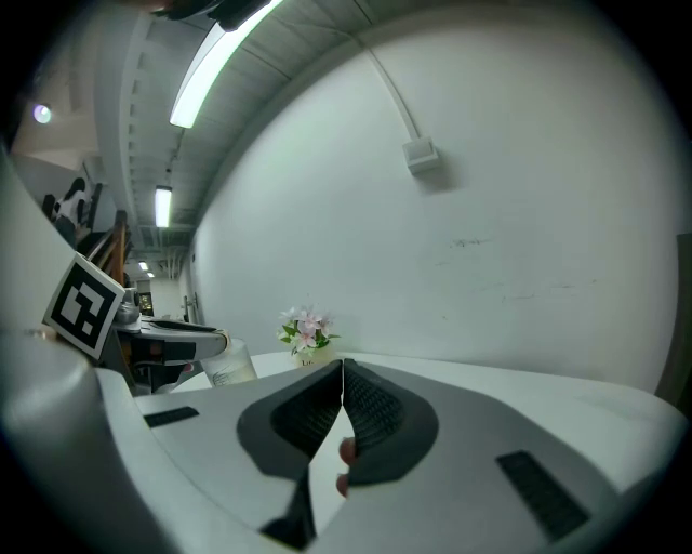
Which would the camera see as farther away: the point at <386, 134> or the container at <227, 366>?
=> point at <386, 134>
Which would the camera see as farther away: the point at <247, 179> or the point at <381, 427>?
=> point at <247, 179>
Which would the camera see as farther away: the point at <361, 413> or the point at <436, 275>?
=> point at <436, 275>
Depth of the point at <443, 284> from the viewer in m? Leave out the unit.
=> 0.378
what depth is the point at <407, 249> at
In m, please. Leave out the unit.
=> 0.426
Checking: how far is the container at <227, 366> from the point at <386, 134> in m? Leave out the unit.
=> 0.678
